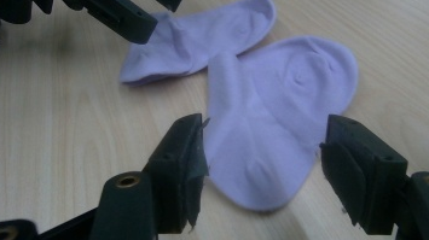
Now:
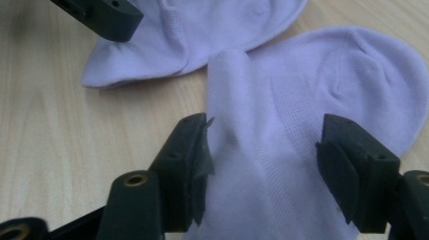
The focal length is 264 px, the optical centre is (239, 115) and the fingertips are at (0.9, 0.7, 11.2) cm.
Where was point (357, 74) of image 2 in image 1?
[312, 67]
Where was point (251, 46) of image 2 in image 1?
[239, 51]
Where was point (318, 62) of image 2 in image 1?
[285, 61]
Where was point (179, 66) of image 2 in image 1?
[187, 68]
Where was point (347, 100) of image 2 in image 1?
[305, 84]
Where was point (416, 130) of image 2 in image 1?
[349, 98]
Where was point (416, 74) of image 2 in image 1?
[348, 62]
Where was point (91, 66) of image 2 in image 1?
[127, 67]
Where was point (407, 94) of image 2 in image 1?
[344, 76]
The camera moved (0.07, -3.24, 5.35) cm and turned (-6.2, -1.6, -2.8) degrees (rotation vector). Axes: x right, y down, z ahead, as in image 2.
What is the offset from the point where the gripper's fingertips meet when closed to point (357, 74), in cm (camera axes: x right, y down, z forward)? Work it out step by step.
Same point in image 1: (312, 67)
Lens distortion: small
Without the rotation = (312, 67) rotated by (6.2, 1.6, 2.8) degrees = (325, 40)
Disparity in y = 40 - 74 = -34 px
Pixels from centre = 40 - 115 = -75 px
Depth = (focal length · move down - pixels from centre · move ahead) / disparity = (264 · (-3.24) - (-75) · 5.35) / (-34) = (-855.36 - (-401.25)) / (-34) = -454.11 / (-34) = 13.4 cm
Right of the camera = (x - centre x) · depth / focal length = (357 - 239) · 13.4 / 264 = 6.0 cm
Down from the camera = (y - centre y) · depth / focal length = (74 - 115) · 13.4 / 264 = -2.1 cm
Offset = (right, down, depth) - fingertips = (6.0, -2.1, 13.4) - (0.9, 0.7, 11.2) = (5.1, -2.8, 2.2) cm
Is that point where the fingertips would close? no
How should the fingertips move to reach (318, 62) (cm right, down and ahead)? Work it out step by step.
Same point in image 1: (285, 61)
Lens distortion: small
Without the rotation = (285, 61) rotated by (6.2, 1.6, 2.8) degrees = (297, 33)
Disparity in y = 33 - 62 = -29 px
Pixels from centre = 33 - 115 = -82 px
Depth = (focal length · move down - pixels from centre · move ahead) / disparity = (264 · (-3.24) - (-82) · 5.35) / (-29) = (-855.36 - (-438.7)) / (-29) = -416.66 / (-29) = 14.4 cm
Right of the camera = (x - centre x) · depth / focal length = (318 - 239) · 14.4 / 264 = 4.3 cm
Down from the camera = (y - centre y) · depth / focal length = (62 - 115) · 14.4 / 264 = -2.9 cm
Offset = (right, down, depth) - fingertips = (4.3, -2.9, 14.4) - (0.9, 0.7, 11.2) = (3.4, -3.6, 3.2) cm
Is that point where the fingertips would close? no
